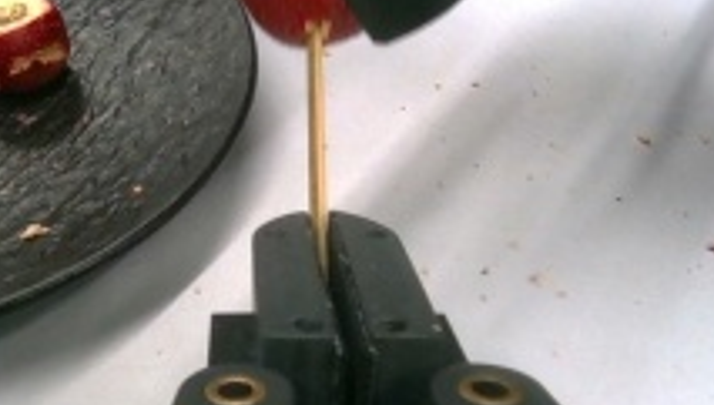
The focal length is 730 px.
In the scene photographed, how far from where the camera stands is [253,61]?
206 millimetres

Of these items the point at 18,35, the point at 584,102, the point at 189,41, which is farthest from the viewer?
the point at 584,102

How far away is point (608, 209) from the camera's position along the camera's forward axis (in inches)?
8.64

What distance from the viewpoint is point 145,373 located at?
0.16m

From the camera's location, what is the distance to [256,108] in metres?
0.23

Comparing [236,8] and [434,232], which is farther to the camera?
[236,8]

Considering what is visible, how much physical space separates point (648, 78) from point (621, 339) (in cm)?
11.9

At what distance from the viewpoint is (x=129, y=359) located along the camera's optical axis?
6.24 inches

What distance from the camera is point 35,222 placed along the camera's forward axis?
0.16 metres

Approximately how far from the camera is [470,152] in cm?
22.9

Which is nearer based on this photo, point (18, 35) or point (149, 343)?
point (149, 343)

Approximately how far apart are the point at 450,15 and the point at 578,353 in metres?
0.15

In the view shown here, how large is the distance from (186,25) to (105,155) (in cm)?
6.0

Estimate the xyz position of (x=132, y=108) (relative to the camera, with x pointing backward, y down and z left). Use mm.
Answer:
(-198, -26, 63)

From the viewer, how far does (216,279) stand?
0.18 m

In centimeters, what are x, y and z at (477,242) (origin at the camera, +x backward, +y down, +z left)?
(-20.2, 1.1, -3.1)

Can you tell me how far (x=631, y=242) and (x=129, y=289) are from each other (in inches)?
5.33

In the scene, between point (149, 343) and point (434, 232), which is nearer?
point (149, 343)

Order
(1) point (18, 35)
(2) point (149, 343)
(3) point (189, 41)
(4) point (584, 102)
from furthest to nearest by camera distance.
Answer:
(4) point (584, 102), (3) point (189, 41), (1) point (18, 35), (2) point (149, 343)

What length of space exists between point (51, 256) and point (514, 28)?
0.20 m

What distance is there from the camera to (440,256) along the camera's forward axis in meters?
0.20

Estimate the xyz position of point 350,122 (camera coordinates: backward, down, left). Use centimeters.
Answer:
(-23.1, -2.5, 0.3)

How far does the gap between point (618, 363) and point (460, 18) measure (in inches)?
5.91
